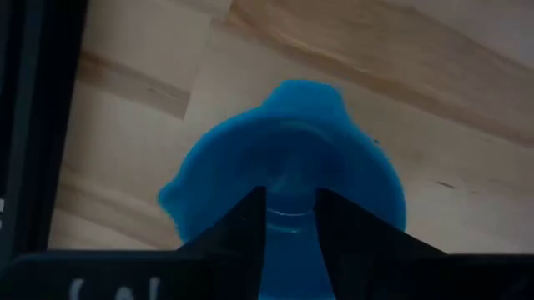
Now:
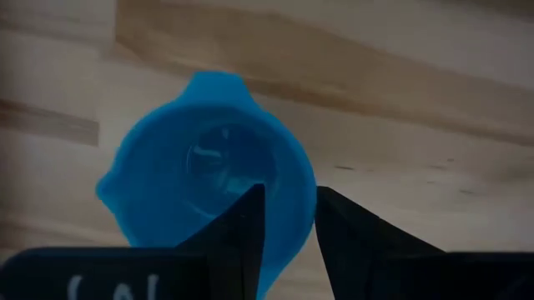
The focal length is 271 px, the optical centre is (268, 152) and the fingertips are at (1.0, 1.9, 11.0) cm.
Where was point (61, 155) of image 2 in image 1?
[141, 122]
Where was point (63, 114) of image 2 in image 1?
[155, 79]
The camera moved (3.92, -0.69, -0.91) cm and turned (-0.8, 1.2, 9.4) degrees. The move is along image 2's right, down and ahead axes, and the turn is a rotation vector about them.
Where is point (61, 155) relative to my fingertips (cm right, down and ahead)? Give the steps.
Match in image 1: (141, 122)
Lens distortion: small
Corrected for the turn = (141, 122) rotated by (0.8, -1.2, -9.4) degrees = (130, 140)
Shift in x = 130 - 61 = 69 px
Pixels from centre = 130 - 268 = -138 px
Depth = (focal length * move right - pixels from centre * move ahead) / shift = (271 * 3.92 - (-138) * (-0.91)) / 69 = (1062.32 - 125.58) / 69 = 936.74 / 69 = 13.6 cm
Right of the camera: about -10.6 cm
Down from the camera: about 0.1 cm
Offset = (right, down, depth) - fingertips = (-10.6, 0.1, 13.6) - (1.0, 1.9, 11.0) = (-11.6, -1.8, 2.6) cm
Between the fingers? no
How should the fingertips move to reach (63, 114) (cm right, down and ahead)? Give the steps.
Match in image 1: (155, 79)
Lens distortion: small
Corrected for the turn = (155, 79) rotated by (0.8, -1.2, -9.4) degrees = (137, 94)
Shift in x = 137 - 63 = 74 px
Pixels from centre = 137 - 268 = -131 px
Depth = (focal length * move right - pixels from centre * move ahead) / shift = (271 * 3.92 - (-131) * (-0.91)) / 74 = (1062.32 - 119.21) / 74 = 943.11 / 74 = 12.7 cm
Right of the camera = (x - centre x) * depth / focal length = (63 - 268) * 12.7 / 271 = -9.6 cm
Down from the camera = (y - centre y) * depth / focal length = (114 - 152) * 12.7 / 271 = -1.8 cm
Offset = (right, down, depth) - fingertips = (-9.6, -1.8, 12.7) - (1.0, 1.9, 11.0) = (-10.6, -3.7, 1.7) cm
Between the fingers? no
